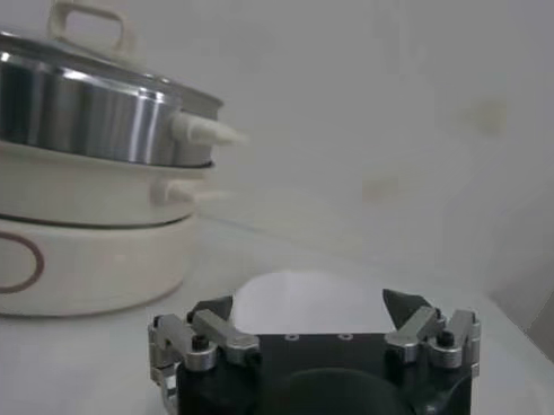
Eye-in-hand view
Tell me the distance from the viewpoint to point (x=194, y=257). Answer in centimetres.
~55.1 centimetres.
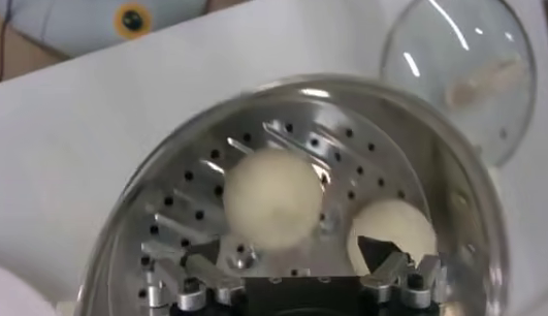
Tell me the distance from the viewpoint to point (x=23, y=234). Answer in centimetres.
~34.8 centimetres.
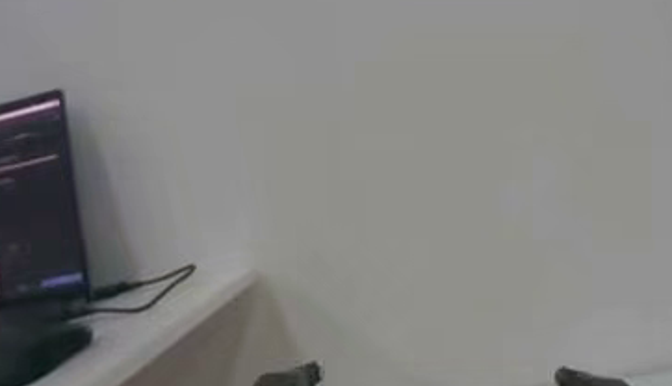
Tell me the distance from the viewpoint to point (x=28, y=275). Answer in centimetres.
~74.2 centimetres.
